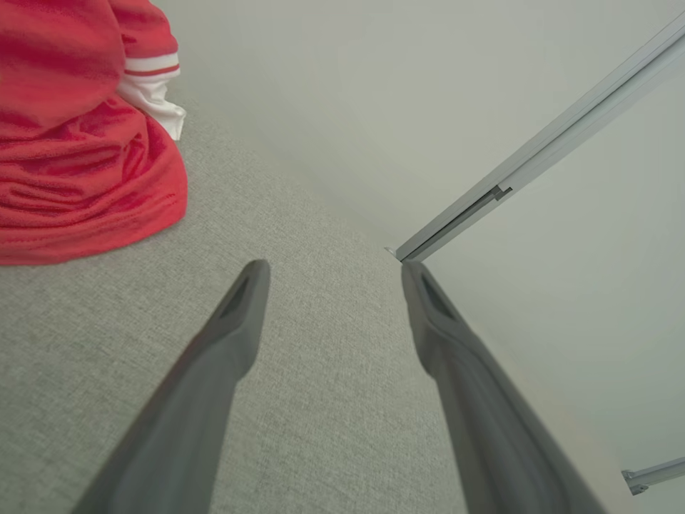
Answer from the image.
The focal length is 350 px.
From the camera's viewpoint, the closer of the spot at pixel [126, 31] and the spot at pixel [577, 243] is the spot at pixel [126, 31].
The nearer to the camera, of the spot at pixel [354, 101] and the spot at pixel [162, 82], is the spot at pixel [162, 82].
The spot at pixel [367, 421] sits 246 millimeters from the camera.
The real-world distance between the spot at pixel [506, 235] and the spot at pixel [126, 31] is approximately 714 millimeters.
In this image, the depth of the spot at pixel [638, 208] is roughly 653 millimeters.
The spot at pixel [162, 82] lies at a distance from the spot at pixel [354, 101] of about 447 millimeters.
